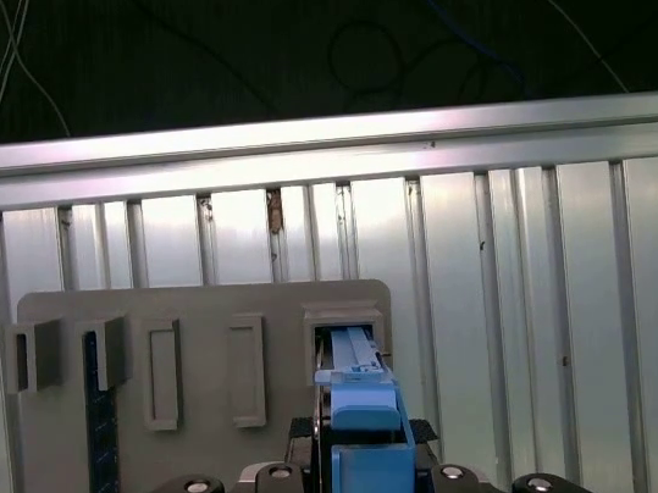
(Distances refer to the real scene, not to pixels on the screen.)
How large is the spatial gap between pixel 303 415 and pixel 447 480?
164 millimetres

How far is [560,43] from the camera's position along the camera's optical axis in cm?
112.6

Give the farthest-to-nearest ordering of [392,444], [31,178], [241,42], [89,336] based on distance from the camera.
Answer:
1. [241,42]
2. [31,178]
3. [89,336]
4. [392,444]

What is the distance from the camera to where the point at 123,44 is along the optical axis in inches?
43.77

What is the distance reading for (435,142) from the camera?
0.281m

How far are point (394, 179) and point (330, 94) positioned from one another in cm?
89.6

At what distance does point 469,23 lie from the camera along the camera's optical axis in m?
1.120

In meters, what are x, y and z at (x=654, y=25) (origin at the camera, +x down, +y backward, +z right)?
(-0.518, -1.132, 0.762)

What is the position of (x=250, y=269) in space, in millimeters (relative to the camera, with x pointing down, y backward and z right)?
(13, -276, -45)

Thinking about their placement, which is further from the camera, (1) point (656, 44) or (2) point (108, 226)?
(1) point (656, 44)

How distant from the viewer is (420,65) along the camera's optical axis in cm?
112.0

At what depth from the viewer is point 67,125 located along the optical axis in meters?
1.114

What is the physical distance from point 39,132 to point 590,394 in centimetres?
122.3

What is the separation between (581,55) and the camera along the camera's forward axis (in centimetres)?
112.8

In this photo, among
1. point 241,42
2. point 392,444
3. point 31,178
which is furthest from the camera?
point 241,42

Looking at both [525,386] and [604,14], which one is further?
[604,14]

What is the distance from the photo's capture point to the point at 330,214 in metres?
0.279

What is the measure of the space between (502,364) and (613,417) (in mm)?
73

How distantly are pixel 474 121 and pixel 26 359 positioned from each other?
277 millimetres

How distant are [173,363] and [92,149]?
129 mm

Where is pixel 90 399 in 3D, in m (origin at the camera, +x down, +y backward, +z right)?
(0.079, -0.247, -0.123)

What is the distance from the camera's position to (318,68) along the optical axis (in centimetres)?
111.7
